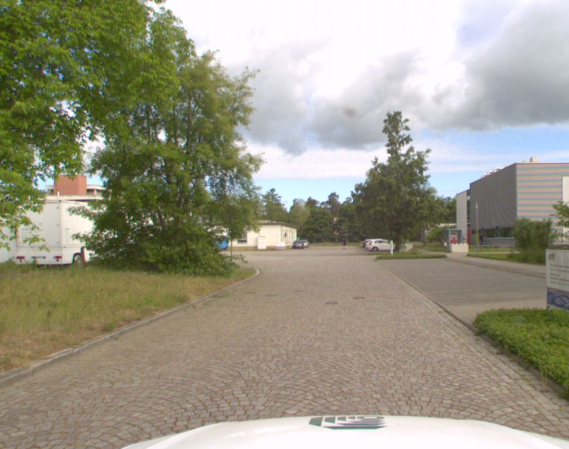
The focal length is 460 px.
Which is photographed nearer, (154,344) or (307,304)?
(154,344)

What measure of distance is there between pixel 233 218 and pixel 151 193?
4317 mm

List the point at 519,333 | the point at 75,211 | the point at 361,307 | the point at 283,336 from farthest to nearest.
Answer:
1. the point at 75,211
2. the point at 361,307
3. the point at 283,336
4. the point at 519,333

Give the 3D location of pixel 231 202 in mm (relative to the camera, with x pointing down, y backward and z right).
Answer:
(-803, -18064, -1931)

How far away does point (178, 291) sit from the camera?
12.5 m

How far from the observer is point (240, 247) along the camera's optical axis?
74.1 meters

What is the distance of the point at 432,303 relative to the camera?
430 inches

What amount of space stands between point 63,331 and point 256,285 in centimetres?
946

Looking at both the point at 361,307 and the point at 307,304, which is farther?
the point at 307,304

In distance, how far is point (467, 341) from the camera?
677 cm

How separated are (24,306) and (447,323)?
7.92 metres

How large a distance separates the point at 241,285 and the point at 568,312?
39.0 ft

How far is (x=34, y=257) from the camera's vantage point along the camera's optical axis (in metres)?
25.2

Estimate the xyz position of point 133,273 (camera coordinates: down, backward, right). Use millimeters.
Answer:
(1637, -15798, -4867)

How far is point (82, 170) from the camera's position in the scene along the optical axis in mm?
10235

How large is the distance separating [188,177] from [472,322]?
10162mm

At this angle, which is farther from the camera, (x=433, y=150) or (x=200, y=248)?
(x=433, y=150)

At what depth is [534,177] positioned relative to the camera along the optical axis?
141 feet

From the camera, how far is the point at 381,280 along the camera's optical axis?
1727cm

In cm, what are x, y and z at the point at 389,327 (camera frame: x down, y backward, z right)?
(184, -802, 191)

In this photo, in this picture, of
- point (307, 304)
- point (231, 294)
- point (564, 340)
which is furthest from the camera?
point (231, 294)

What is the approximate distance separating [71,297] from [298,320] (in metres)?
4.82

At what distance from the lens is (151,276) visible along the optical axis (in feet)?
48.0
